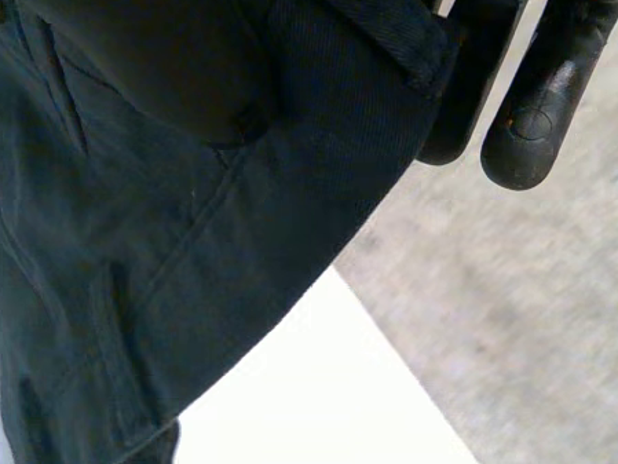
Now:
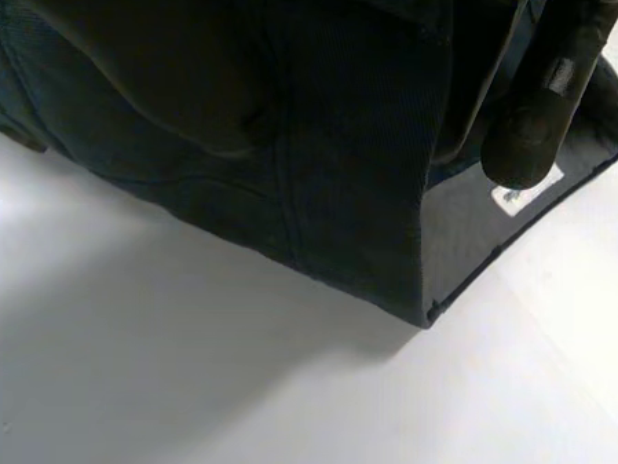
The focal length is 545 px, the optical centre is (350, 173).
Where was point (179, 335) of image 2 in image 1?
out of view
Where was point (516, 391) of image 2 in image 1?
out of view
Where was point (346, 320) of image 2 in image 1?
out of view
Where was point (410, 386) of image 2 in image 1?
out of view
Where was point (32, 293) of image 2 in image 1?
out of view
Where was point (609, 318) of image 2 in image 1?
out of view
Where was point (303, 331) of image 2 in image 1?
out of view
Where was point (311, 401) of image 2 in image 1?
out of view
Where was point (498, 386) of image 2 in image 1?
out of view
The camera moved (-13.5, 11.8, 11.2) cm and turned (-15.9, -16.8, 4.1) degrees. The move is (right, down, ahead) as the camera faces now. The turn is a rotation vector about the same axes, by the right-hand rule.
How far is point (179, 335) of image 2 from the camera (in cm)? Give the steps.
Same point in image 1: out of view, so can't triangulate
Depth by eye: about 16.2 cm
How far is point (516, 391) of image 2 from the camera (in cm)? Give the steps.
Same point in image 1: out of view, so can't triangulate
Depth by eye: about 21.4 cm
